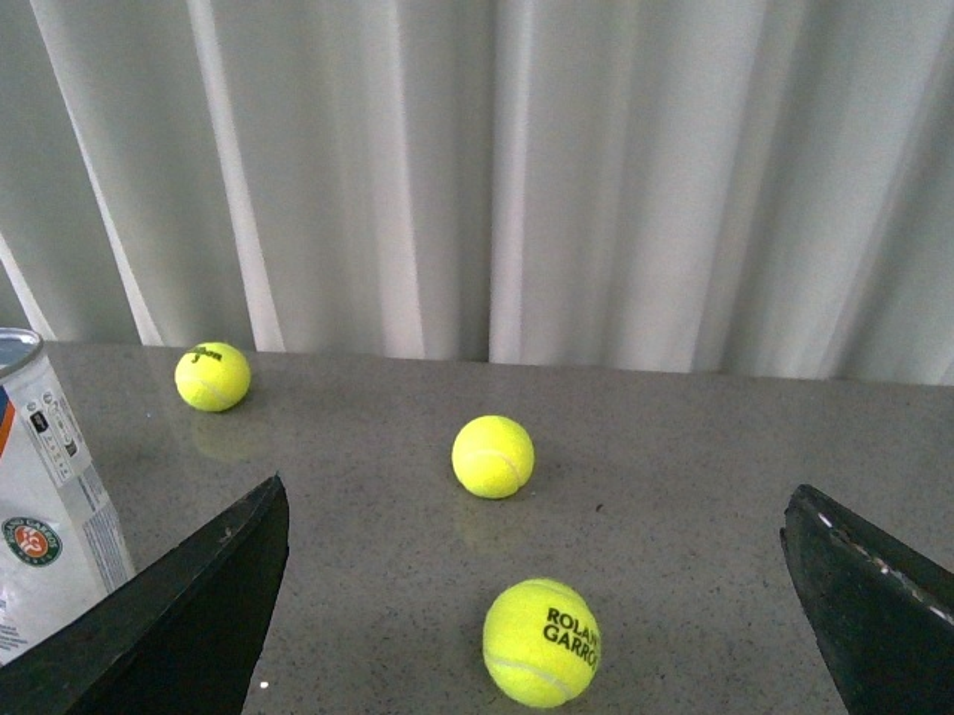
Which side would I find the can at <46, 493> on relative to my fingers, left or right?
left
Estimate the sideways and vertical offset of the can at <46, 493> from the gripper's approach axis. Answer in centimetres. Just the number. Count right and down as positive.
(-20.6, 11.7)
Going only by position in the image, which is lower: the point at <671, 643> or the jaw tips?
the point at <671, 643>
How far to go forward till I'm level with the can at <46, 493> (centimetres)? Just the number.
12.7
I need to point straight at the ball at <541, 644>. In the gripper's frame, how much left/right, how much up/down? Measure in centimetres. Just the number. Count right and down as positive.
(2.6, 22.1)
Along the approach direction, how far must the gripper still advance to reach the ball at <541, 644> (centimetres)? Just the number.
12.5
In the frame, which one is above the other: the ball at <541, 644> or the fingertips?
the fingertips
